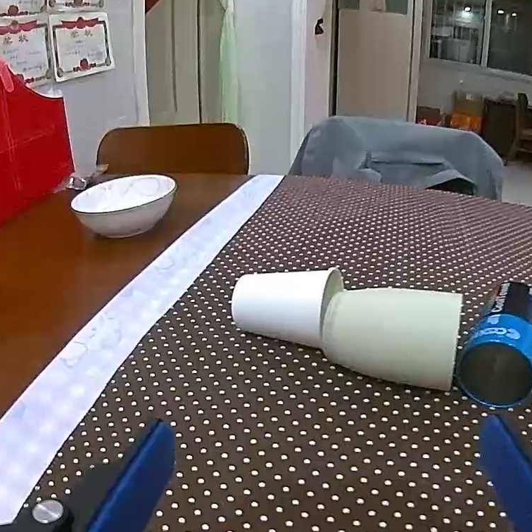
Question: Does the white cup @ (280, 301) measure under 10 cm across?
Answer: Yes.

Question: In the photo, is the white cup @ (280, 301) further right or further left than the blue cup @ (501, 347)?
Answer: Left.

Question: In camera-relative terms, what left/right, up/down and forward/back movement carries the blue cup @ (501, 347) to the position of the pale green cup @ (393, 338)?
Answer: 8.0 cm to the left / 0.7 cm up / 1.3 cm forward.

